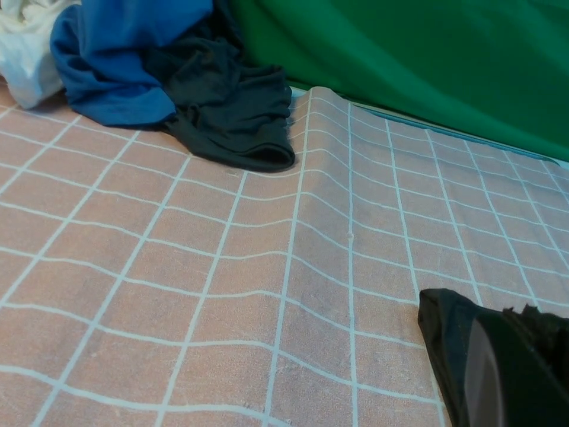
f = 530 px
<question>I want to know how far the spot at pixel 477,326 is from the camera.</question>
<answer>10.9 cm</answer>
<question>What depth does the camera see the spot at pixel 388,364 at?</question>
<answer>31.0 cm</answer>
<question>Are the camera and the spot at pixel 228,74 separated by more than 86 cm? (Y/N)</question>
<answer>N</answer>
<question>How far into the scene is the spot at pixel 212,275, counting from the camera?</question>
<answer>33.8 cm</answer>
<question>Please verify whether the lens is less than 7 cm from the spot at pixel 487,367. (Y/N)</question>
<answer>N</answer>
